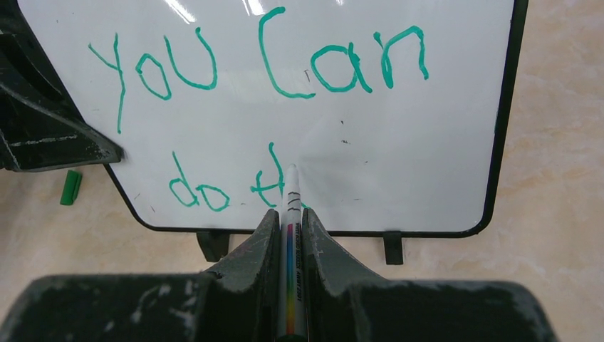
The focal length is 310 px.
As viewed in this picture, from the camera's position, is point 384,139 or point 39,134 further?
point 39,134

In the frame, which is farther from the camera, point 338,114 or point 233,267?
point 338,114

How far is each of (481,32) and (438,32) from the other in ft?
0.065

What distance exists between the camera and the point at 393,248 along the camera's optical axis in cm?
22.9

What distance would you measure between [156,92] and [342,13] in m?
0.136

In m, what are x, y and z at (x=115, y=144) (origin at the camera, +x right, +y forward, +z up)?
(-0.151, 0.247, 0.023)

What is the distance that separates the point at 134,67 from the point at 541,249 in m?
0.324

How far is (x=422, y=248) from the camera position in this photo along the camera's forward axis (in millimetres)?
249

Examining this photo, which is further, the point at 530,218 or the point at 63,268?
the point at 63,268

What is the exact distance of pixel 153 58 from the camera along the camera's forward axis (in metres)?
0.198

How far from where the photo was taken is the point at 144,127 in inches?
9.09

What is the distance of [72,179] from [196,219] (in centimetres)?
19.8

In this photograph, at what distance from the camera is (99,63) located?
21.0 centimetres

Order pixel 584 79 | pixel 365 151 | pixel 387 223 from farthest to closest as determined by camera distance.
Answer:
pixel 584 79 > pixel 387 223 > pixel 365 151

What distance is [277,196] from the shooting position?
0.237 metres

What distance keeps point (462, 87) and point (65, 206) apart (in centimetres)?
42.0

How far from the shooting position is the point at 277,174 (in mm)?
225

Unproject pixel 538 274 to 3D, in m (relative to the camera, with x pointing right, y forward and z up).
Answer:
(0.176, 0.226, -0.076)

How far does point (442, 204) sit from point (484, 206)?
2.6cm

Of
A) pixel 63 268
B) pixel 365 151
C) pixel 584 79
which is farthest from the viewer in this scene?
pixel 63 268

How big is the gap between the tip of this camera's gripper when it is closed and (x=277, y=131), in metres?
0.075

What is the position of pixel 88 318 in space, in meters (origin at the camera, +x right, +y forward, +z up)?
(-0.022, 0.031, -0.015)

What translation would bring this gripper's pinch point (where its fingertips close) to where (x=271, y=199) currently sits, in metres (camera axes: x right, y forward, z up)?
(-0.020, 0.090, 0.000)

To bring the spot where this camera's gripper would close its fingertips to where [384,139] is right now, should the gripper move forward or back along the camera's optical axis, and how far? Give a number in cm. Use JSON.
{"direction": "forward", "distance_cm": 4.1}

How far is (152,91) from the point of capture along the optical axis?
212mm

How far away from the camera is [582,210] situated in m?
0.235

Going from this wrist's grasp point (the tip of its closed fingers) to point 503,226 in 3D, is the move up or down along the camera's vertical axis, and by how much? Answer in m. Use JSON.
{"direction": "down", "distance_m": 0.022}
